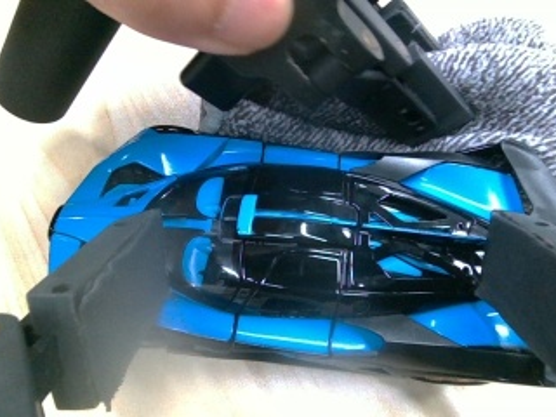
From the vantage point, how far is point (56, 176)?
0.472 feet

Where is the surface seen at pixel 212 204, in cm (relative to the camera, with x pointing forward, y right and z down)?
(11.0, -1.9, -0.1)

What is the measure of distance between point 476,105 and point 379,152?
34mm

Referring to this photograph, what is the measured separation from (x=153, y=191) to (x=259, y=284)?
0.045 meters

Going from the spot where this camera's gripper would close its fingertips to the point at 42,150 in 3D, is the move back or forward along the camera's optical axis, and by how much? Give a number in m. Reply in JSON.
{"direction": "forward", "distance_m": 0.037}

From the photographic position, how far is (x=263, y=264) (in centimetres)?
9.5

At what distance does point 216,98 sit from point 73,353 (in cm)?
7.6

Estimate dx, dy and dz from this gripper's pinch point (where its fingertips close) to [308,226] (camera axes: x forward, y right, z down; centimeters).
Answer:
(-1.8, -0.5, -0.2)

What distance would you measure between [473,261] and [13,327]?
0.324 ft

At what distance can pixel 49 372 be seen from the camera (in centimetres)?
6.1

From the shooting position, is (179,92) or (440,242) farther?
(179,92)

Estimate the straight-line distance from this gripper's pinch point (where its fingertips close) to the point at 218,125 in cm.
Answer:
4.9

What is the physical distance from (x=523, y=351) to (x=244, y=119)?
0.319ft

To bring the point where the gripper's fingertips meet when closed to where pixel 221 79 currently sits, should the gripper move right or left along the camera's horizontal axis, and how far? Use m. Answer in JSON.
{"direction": "left", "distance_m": 0.028}

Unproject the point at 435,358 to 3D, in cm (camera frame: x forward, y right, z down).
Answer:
(8.8, 3.7, 3.6)

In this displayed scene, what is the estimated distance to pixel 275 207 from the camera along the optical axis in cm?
9.8

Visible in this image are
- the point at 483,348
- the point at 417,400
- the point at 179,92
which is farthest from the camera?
the point at 179,92

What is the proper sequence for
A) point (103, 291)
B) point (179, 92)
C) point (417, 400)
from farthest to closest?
point (179, 92) → point (417, 400) → point (103, 291)

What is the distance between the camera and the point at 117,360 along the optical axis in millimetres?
71

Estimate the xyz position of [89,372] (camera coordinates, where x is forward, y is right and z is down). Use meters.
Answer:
(0.064, -0.032, 0.028)

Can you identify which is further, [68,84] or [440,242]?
[68,84]

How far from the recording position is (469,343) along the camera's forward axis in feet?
0.287

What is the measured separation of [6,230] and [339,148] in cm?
11.8

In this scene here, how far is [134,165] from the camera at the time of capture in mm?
121

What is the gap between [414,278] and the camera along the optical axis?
0.309ft

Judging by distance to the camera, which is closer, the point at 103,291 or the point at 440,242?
the point at 103,291

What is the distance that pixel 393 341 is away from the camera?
3.52 inches
